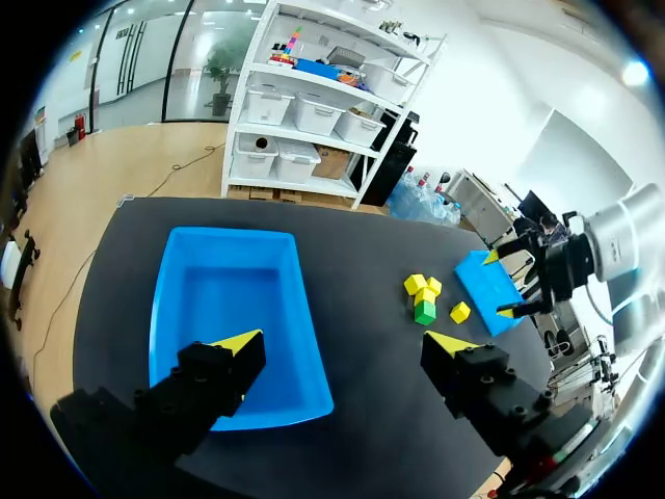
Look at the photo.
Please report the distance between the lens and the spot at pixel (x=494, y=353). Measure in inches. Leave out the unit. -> 2.5
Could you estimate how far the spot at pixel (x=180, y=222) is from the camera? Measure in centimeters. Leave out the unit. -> 29.8
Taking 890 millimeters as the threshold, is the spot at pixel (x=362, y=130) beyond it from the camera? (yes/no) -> yes
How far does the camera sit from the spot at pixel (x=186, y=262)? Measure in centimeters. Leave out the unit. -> 25.6
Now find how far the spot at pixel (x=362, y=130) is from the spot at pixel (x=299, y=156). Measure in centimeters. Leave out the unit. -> 47.4
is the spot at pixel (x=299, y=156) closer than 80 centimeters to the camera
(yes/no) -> no
